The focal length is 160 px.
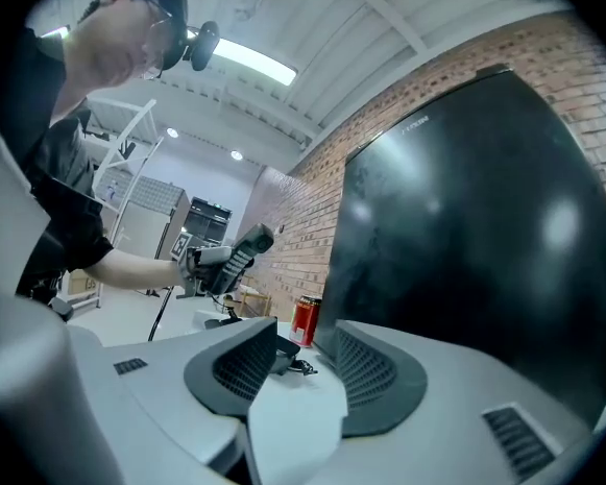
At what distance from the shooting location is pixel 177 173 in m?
4.770

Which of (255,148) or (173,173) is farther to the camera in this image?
(173,173)

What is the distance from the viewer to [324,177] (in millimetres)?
1265

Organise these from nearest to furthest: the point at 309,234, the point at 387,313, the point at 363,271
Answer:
the point at 387,313, the point at 363,271, the point at 309,234

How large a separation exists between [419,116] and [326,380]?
45.4 cm

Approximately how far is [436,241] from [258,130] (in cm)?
242.3

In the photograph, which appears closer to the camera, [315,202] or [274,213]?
[315,202]

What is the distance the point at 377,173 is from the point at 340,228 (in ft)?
0.415

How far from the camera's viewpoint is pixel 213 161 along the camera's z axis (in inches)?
208.51

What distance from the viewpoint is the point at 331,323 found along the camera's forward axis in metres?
0.248

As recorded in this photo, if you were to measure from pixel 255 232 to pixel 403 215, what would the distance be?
0.796 ft

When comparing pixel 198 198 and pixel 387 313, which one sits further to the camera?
pixel 198 198

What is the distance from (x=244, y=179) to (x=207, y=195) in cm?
157.4

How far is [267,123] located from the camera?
6.270ft

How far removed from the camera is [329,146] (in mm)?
1391

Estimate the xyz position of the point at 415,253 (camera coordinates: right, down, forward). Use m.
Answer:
(0.130, 0.013, 0.156)

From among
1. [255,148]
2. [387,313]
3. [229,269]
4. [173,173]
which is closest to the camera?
[387,313]

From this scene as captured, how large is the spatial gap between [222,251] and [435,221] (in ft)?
1.090

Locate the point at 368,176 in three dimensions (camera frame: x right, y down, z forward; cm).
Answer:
(12.3, -12.5, 27.1)

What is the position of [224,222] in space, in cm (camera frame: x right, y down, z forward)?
(-310.0, -78.3, 590.8)

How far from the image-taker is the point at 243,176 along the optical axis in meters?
5.894

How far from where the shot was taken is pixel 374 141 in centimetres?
27.5

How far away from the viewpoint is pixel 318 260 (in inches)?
39.28
